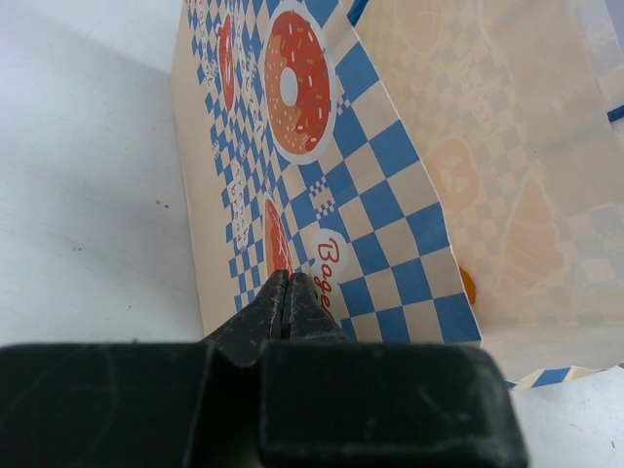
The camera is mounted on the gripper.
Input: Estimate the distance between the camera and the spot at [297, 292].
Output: roughly 118 mm
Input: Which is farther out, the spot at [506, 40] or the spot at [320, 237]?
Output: the spot at [506, 40]
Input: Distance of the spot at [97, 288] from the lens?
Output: roughly 314 mm
